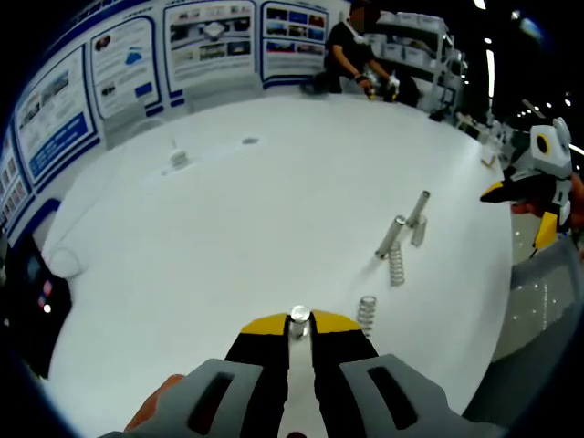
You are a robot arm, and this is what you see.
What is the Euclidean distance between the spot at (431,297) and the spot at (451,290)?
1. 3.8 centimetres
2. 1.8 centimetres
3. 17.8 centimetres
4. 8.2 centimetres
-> 1. 3.8 centimetres
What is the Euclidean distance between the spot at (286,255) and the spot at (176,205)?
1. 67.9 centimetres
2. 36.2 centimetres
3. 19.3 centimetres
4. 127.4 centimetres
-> 3. 19.3 centimetres
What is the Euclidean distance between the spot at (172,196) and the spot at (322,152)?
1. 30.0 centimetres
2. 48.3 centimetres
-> 1. 30.0 centimetres
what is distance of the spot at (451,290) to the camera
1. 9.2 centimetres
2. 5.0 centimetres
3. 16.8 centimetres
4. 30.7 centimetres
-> 3. 16.8 centimetres
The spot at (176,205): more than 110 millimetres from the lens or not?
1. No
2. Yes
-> 2. Yes
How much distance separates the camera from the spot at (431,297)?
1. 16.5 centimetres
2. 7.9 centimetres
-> 1. 16.5 centimetres
